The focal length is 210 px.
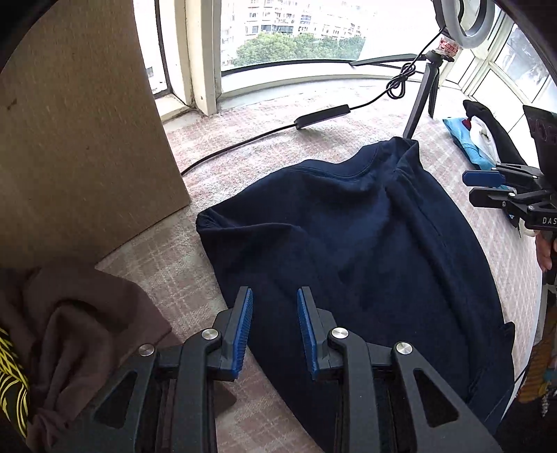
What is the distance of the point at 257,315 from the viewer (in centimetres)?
12.7

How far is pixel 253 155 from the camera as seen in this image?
0.614 feet

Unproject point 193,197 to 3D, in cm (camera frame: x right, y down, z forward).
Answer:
(-6.7, -3.3, 16.4)

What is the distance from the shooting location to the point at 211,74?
18.4 centimetres

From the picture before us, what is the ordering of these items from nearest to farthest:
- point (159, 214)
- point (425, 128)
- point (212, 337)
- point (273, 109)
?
1. point (212, 337)
2. point (159, 214)
3. point (273, 109)
4. point (425, 128)

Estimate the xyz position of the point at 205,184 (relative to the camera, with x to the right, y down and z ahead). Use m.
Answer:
(-0.059, -0.045, 0.170)

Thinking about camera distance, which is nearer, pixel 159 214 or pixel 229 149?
pixel 159 214

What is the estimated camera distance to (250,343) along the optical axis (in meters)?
0.123

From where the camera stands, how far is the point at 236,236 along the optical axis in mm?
140

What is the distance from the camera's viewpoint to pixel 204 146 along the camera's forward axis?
187 millimetres

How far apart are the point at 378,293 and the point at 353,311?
0.027 m

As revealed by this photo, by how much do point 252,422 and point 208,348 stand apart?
9.5 cm

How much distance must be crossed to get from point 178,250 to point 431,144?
0.367 metres

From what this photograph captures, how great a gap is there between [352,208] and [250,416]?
176 mm

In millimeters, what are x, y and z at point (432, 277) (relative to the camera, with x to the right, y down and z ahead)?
(140, 35, 153)

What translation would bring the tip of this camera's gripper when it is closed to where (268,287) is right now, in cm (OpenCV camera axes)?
(-0.4, -0.3, 0.3)

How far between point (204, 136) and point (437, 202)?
255 millimetres

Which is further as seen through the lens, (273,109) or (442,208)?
(273,109)

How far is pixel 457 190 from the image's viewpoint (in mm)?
218

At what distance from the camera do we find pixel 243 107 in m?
0.216

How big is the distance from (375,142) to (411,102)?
0.775ft

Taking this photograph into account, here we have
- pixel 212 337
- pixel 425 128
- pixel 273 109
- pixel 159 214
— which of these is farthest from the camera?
pixel 425 128

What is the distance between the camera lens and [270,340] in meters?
0.121

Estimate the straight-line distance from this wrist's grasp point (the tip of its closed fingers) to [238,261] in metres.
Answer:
0.032

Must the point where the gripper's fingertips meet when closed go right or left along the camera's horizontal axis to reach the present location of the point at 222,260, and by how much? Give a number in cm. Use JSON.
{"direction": "left", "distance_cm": 3.5}

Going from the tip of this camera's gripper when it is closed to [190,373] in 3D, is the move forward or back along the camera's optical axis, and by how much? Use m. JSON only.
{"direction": "back", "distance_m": 0.078}
